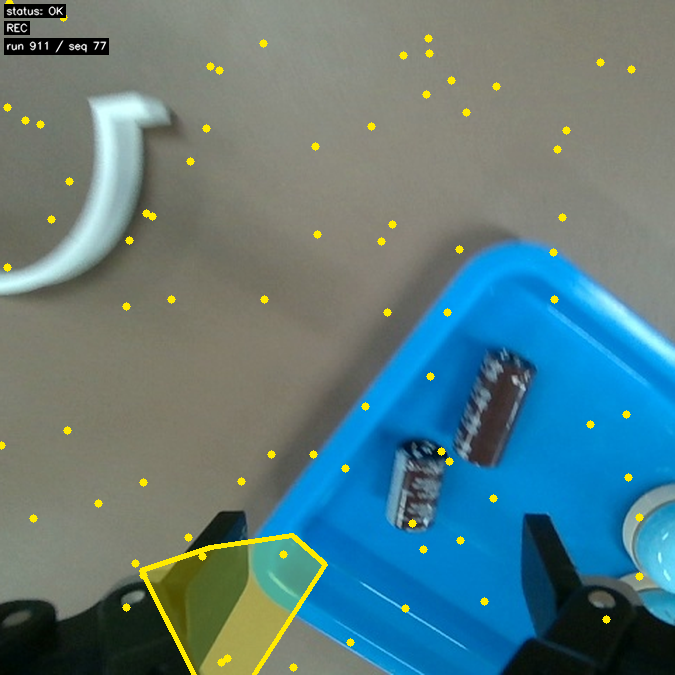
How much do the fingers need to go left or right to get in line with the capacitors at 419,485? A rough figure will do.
Approximately 1 centimeter right.
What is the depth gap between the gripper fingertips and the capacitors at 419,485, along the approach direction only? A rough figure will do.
About 14 centimeters along the axis.
